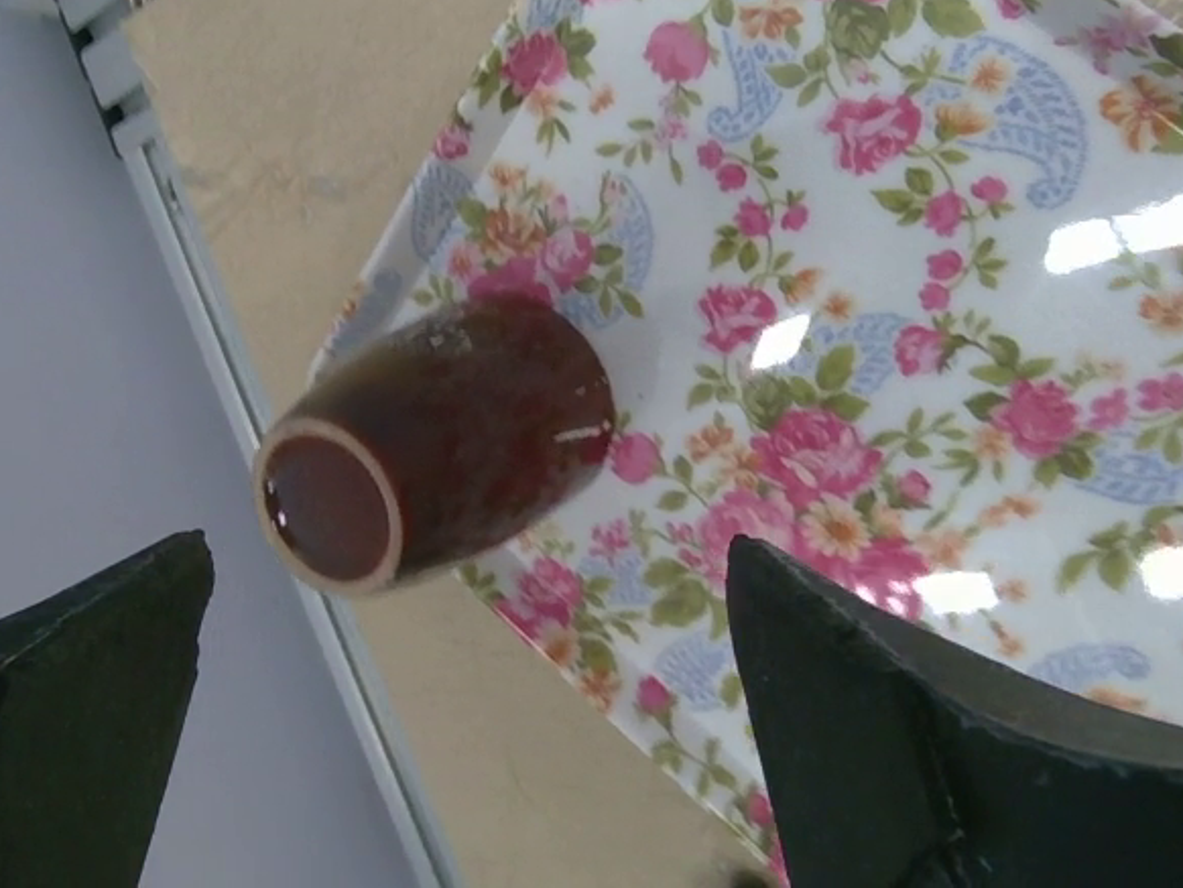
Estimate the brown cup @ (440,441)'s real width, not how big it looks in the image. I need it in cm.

Around 5.5 cm across.

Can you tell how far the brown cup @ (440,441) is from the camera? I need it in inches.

The brown cup @ (440,441) sits about 7.5 in away.

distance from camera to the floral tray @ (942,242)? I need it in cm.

Depth: 19.8 cm.

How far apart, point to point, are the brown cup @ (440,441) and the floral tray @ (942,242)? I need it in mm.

It's about 123 mm.

